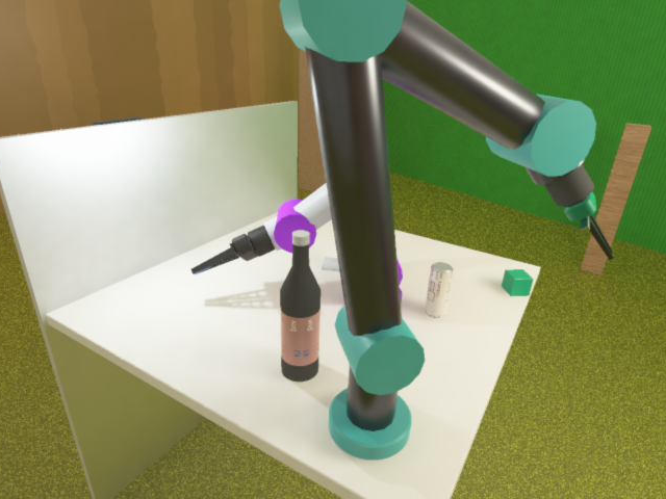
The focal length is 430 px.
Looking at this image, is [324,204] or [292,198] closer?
[324,204]

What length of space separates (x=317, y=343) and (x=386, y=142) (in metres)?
0.459

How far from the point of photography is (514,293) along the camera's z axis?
1174mm

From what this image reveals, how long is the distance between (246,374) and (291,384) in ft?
0.314

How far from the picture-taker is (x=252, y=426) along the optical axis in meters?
0.751

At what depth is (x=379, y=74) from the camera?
1.571ft

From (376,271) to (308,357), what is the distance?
0.331 m

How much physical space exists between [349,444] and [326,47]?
577mm

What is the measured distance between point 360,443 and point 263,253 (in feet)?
1.750

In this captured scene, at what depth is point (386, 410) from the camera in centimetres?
69.2

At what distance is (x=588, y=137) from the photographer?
626 mm

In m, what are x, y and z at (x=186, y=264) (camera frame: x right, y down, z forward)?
(-0.428, 0.044, 1.280)

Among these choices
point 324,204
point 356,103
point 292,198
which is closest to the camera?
point 356,103

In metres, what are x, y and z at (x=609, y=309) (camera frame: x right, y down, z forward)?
(1.587, 0.344, 2.451)

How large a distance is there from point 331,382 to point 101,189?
0.724m

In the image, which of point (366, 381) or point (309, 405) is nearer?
point (366, 381)

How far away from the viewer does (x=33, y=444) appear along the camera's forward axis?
152.2 centimetres

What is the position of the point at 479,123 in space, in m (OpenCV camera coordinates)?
(0.199, -0.172, 0.585)

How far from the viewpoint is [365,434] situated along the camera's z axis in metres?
0.700

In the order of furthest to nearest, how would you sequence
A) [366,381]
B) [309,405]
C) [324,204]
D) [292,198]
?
[292,198]
[324,204]
[309,405]
[366,381]

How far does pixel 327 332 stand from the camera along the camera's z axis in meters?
1.004

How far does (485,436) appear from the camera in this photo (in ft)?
5.277

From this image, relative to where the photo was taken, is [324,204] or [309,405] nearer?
[309,405]
